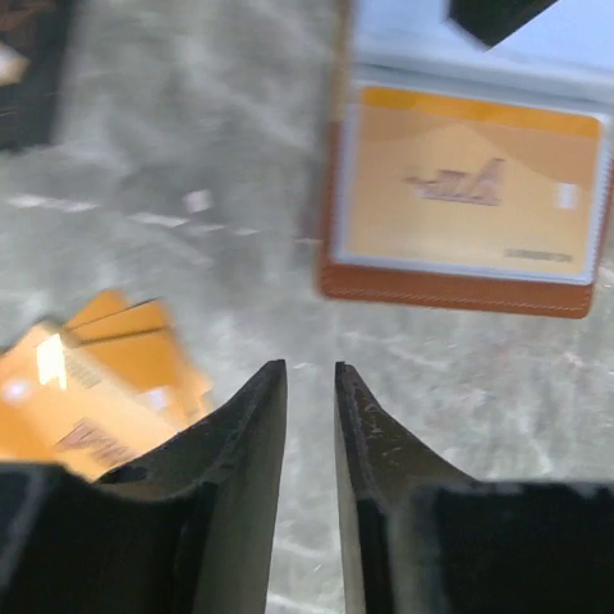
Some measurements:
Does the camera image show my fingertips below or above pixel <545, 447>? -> above
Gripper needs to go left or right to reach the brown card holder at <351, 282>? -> right
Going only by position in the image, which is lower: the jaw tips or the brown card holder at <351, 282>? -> the jaw tips
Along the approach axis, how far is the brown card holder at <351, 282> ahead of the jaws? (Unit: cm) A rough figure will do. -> 4 centimeters
